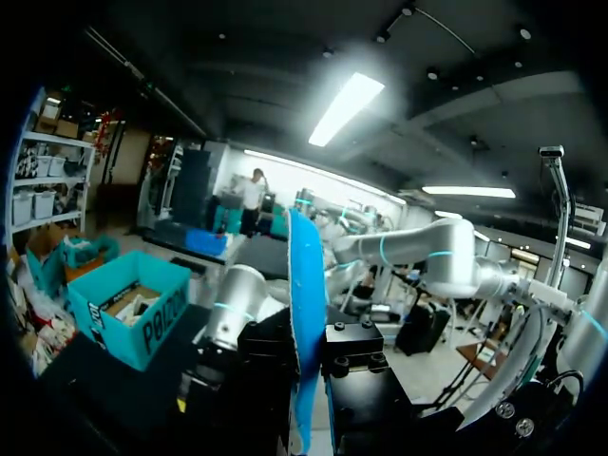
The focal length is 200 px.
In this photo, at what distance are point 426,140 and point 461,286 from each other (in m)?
2.93

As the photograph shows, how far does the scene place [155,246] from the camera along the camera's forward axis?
126.6cm

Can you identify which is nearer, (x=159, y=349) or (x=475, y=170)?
(x=159, y=349)

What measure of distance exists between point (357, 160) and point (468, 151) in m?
2.75

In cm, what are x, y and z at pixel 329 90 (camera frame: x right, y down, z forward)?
(26.6, -191.8, 219.8)

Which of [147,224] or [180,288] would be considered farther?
[147,224]

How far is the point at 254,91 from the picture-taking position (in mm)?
2752

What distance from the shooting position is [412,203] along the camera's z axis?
4.93 meters

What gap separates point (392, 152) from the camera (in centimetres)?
362.5

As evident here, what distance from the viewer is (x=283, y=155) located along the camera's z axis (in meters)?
4.42

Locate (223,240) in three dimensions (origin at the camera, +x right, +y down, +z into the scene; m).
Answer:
(-0.654, 0.056, 1.442)

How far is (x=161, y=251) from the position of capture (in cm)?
128.0

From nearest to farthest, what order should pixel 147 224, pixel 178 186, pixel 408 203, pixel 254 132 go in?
1. pixel 178 186
2. pixel 147 224
3. pixel 254 132
4. pixel 408 203

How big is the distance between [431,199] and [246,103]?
16.111 ft

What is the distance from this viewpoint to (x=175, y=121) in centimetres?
315.7

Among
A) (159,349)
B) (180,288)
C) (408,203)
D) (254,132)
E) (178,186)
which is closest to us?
(159,349)

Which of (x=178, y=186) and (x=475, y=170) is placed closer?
(x=178, y=186)

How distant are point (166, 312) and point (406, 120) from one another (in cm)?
287.8

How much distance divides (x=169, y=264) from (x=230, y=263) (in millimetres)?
670

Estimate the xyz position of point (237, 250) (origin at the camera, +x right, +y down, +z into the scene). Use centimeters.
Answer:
(-61.2, 14.4, 164.9)

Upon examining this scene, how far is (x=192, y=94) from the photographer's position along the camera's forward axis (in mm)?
2487

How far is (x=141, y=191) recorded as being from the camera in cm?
299.5

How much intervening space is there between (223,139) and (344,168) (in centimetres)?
302.2
